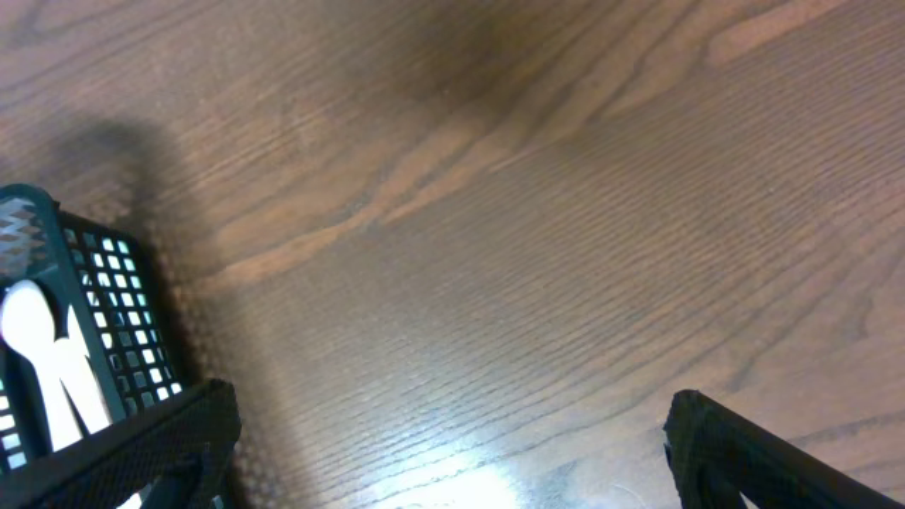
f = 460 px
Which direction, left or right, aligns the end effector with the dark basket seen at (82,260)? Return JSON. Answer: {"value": "left"}
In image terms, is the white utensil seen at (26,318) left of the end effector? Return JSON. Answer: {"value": true}
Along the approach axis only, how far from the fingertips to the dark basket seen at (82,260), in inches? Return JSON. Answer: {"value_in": 5.9}
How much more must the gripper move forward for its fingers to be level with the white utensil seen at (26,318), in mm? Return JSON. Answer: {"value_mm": 183}
